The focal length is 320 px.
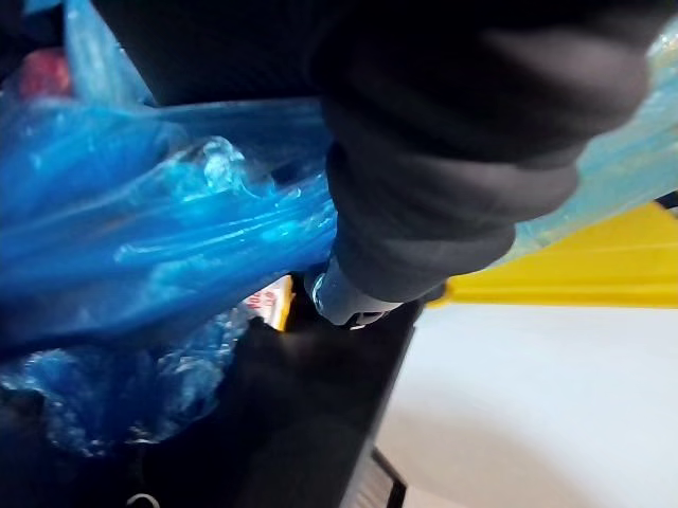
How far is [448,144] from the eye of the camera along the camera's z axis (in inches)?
2.37

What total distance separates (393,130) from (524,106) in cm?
2.3

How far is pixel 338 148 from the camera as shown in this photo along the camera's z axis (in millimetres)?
74

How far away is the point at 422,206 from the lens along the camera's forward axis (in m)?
0.067

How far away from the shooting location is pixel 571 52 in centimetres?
4.8

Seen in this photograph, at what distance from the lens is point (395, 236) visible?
81 millimetres

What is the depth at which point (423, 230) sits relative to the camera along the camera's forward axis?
78mm

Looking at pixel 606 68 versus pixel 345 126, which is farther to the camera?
pixel 345 126

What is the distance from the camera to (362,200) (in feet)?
0.241

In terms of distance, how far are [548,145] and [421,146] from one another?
22 millimetres

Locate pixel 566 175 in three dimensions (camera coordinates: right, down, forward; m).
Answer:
(0.046, -0.019, 0.068)

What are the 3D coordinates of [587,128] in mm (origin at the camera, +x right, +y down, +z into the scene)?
(42, -24, 56)

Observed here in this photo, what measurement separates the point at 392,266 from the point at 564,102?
48mm

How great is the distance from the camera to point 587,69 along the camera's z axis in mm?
50

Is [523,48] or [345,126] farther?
[345,126]

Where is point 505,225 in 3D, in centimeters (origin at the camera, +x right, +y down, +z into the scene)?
(3.9, -1.0, 7.9)

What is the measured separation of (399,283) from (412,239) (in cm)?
1.3

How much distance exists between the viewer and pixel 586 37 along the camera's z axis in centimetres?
4.6

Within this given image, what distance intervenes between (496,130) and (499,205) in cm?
1.6

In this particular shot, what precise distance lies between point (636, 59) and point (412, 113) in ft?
0.114
